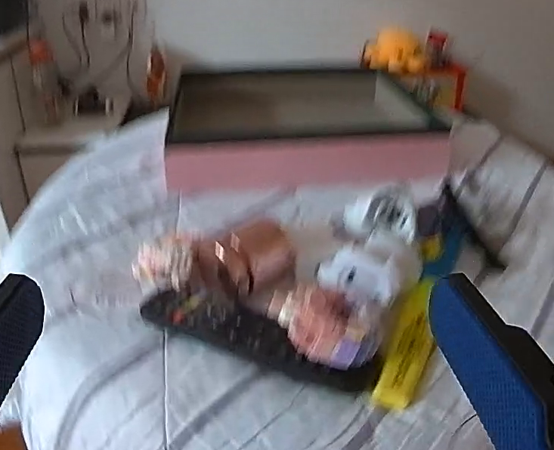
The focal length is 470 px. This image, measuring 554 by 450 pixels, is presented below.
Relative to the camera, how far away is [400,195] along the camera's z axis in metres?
0.344

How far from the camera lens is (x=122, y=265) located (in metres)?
0.333

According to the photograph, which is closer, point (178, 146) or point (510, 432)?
point (510, 432)

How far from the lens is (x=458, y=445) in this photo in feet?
0.717

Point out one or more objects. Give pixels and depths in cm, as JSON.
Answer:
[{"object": "copper-coloured cylinder", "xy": [255, 261], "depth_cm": 29.6}, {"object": "small white figurine", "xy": [360, 269], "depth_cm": 27.7}, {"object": "flat black remote control", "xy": [243, 337], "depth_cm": 26.5}]

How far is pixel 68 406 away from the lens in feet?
0.782

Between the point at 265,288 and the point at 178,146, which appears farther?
the point at 178,146

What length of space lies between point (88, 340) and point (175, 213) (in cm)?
15.4

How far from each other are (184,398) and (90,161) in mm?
326

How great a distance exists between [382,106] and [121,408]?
0.504 meters

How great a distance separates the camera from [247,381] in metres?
0.250

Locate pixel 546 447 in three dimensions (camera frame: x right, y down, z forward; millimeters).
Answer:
(46, 40, 63)

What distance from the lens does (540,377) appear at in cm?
7.4

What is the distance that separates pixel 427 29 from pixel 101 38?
3.700ft

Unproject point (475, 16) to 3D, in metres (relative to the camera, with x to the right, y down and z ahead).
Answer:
(0.750, -0.726, 1.479)

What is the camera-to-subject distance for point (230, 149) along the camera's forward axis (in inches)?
15.98

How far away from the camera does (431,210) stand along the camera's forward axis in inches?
14.87

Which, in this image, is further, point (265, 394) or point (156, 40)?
point (156, 40)
